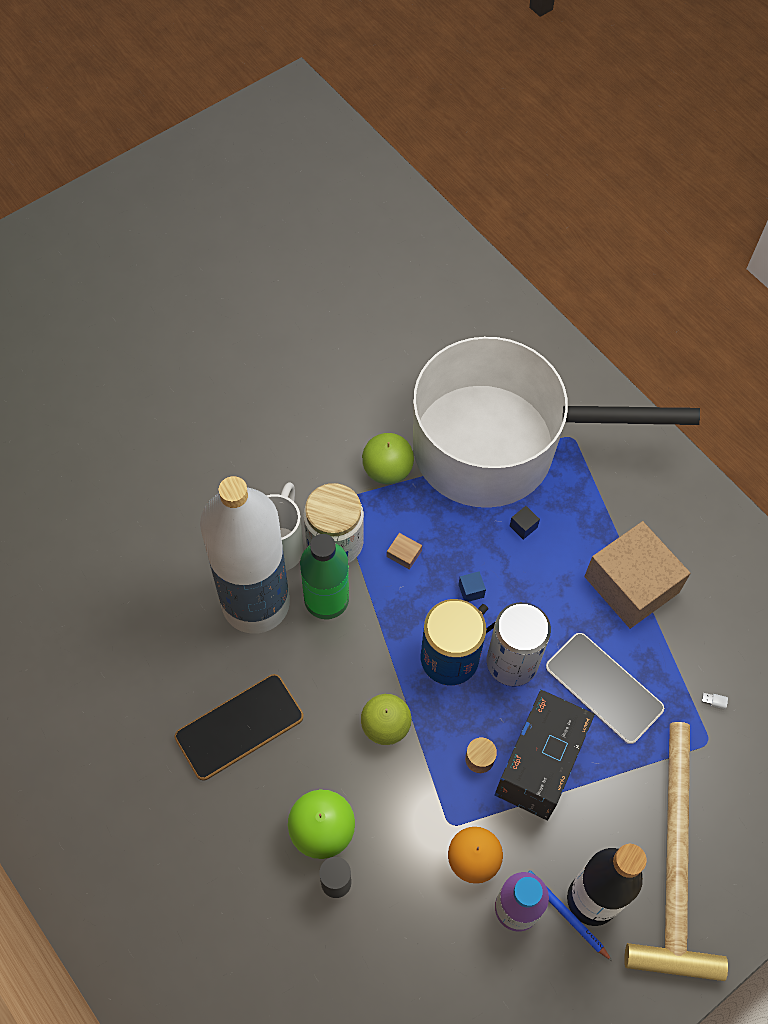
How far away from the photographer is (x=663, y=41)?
295.8cm

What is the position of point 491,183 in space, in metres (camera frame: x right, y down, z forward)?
(0.239, -0.732, 2.751)

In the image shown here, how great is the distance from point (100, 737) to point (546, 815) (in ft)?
1.794

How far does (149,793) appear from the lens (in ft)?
4.857

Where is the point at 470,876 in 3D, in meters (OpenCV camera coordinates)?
(0.098, 0.413, 1.399)

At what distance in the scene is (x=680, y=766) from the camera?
4.846ft

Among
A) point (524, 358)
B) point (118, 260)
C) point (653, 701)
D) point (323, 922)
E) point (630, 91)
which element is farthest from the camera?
point (630, 91)

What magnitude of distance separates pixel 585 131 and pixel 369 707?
1.804 metres

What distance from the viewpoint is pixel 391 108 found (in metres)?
2.848

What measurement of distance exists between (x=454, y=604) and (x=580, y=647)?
19.5 cm

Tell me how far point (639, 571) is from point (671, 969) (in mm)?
468

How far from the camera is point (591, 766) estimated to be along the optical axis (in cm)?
150.2

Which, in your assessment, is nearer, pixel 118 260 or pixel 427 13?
pixel 118 260

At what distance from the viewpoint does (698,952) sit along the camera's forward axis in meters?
1.407

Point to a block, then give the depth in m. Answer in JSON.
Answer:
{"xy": [404, 551], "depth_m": 1.607}

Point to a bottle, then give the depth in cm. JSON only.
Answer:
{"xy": [607, 884], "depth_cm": 127.6}

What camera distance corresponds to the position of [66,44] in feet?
9.598

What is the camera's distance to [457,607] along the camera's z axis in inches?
58.05

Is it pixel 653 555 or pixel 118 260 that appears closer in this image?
pixel 653 555
